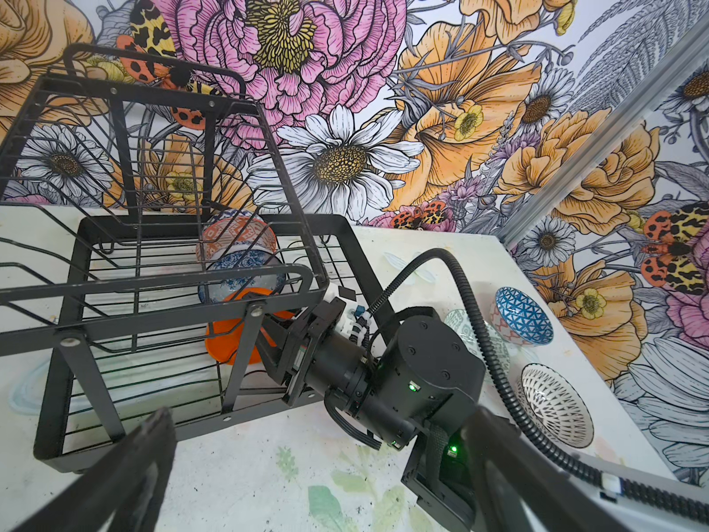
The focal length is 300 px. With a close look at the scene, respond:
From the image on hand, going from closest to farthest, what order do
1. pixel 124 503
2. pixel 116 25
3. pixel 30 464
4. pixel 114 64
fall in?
pixel 124 503 → pixel 30 464 → pixel 116 25 → pixel 114 64

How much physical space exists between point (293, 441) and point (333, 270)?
265 mm

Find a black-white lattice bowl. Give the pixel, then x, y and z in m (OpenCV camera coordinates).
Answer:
[555,405], at (0.327, 0.216, 0.537)

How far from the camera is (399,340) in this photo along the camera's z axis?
0.220m

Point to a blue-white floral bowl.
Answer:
[231,287]

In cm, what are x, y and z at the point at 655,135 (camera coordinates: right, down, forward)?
(59.6, -24.6, 65.7)

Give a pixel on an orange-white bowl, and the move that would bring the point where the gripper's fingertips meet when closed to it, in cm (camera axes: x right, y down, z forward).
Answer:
[229,235], offset (-16.0, -8.7, 29.0)

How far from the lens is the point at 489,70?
528 millimetres

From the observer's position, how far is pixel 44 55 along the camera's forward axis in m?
0.320

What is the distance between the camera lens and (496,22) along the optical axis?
18.60 inches

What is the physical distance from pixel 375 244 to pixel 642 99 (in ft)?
1.960

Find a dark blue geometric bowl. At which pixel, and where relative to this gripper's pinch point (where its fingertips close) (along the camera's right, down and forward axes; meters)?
(522, 315), offset (0.346, 0.045, 0.551)

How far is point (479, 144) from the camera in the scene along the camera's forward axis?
0.642 meters

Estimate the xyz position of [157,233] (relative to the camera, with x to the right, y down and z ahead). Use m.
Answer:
(-0.308, -0.047, 0.433)

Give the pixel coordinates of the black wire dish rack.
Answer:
(137, 285)

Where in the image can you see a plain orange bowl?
(225, 343)

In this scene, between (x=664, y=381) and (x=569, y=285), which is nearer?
(x=664, y=381)

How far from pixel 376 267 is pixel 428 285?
11.7 centimetres

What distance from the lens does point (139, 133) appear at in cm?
41.6

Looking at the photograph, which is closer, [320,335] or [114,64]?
[320,335]

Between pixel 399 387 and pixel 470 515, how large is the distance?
0.104 metres

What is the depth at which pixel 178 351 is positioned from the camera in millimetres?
366

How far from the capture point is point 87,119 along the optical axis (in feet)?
1.255
